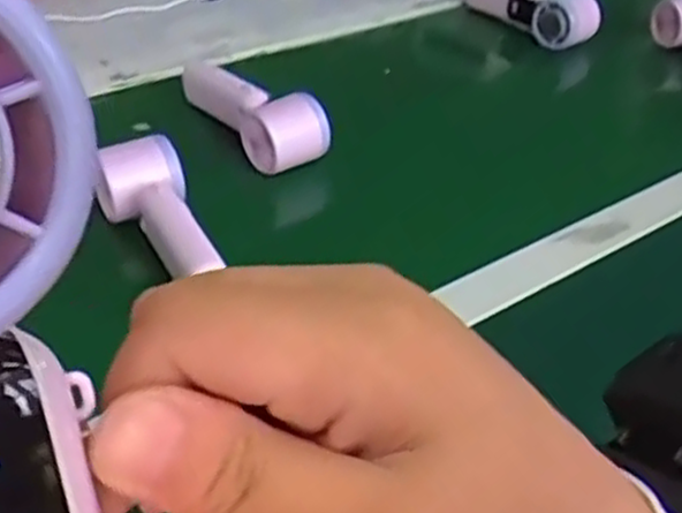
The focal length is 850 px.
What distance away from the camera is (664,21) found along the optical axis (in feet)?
3.264

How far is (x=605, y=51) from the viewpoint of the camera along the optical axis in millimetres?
1344

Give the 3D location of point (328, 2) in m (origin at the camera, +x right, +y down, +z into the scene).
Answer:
(-0.015, -0.305, 1.026)

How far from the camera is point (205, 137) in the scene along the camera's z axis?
0.766 m

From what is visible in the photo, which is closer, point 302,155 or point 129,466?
point 129,466

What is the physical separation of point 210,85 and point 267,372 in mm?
640

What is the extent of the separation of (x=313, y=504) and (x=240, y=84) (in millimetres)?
628

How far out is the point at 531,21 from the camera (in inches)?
38.99

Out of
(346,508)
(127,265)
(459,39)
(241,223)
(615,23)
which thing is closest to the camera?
(346,508)

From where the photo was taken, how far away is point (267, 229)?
0.748m

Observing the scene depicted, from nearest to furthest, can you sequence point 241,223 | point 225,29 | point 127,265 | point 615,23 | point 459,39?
point 127,265 → point 241,223 → point 225,29 → point 459,39 → point 615,23

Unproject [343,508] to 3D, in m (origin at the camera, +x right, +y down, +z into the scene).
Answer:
(0.001, 0.042, 0.144)

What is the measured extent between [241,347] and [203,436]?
1.7 centimetres

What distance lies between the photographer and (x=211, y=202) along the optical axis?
75.9cm

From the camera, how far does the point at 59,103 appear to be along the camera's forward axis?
0.373ft

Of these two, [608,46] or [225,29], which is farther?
[608,46]

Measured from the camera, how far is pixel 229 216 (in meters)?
0.757

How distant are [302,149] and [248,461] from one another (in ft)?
1.826

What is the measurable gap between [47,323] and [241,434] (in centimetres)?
53.9

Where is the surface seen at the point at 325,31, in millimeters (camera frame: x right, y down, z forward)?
(-18, -256, 972)

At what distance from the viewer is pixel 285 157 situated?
68.8 centimetres

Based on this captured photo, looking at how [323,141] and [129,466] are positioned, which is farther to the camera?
[323,141]

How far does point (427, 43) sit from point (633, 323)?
68.9cm
